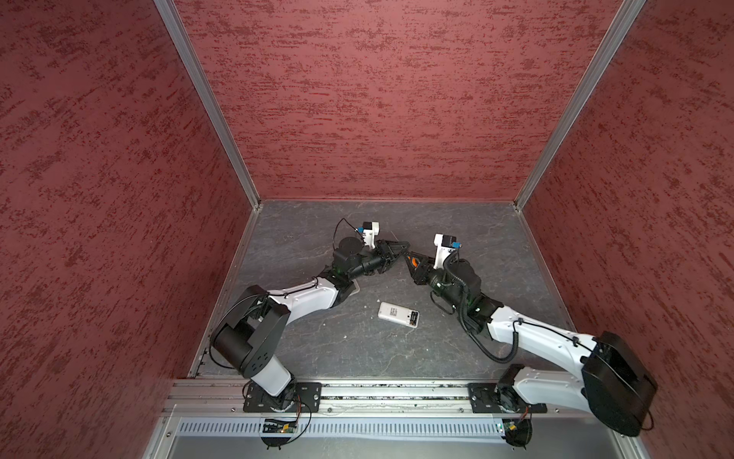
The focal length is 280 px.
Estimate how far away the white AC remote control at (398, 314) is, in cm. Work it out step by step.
Real size ≈ 13.3 cm
Opposite edges: (378, 309), (419, 319)
Apparent size = sqrt((419 - 378)^2 + (319 - 309)^2) = 42 px
Depth = focal length * real size / apparent size = 280 * 13.3 / 42 = 88.7 cm
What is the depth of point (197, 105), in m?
0.88
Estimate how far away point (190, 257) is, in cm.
83.9
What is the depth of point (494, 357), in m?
0.57
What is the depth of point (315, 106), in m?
0.93
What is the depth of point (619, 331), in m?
0.77
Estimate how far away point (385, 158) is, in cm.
109.2
